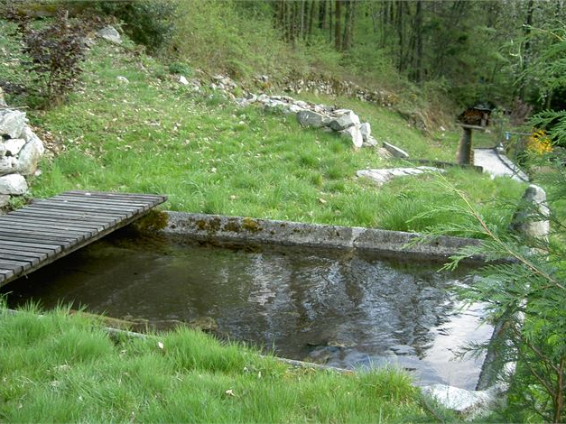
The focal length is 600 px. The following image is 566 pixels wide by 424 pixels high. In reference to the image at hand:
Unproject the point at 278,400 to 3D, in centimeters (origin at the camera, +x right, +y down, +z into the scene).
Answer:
(-2, 98, 312)

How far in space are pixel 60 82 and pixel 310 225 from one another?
18.1 feet

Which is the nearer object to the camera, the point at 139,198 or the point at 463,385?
the point at 463,385

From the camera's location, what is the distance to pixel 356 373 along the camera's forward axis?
3.62 meters

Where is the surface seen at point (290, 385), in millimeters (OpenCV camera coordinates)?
(40, 960, 3318)

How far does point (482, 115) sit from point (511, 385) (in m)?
15.3

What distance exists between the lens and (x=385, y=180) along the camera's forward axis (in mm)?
9794

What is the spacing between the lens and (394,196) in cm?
828

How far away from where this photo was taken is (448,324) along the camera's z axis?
16.7 ft

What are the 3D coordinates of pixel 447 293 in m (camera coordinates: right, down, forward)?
(1.54, 0.77, 5.64)

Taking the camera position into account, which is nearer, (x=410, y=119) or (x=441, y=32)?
(x=410, y=119)

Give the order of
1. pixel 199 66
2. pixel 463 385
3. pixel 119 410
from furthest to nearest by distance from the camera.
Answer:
pixel 199 66
pixel 463 385
pixel 119 410

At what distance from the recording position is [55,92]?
10154mm

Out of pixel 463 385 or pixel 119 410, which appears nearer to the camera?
pixel 119 410

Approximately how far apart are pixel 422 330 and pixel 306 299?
1.13 m

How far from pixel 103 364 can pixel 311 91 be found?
21.6 meters

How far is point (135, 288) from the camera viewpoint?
579 cm

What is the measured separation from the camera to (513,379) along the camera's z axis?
248 cm

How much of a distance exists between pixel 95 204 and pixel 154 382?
4.22 metres

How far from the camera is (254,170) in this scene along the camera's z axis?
949cm

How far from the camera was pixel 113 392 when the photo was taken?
3183mm

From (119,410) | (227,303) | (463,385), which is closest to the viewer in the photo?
(119,410)

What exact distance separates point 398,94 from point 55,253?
979 inches
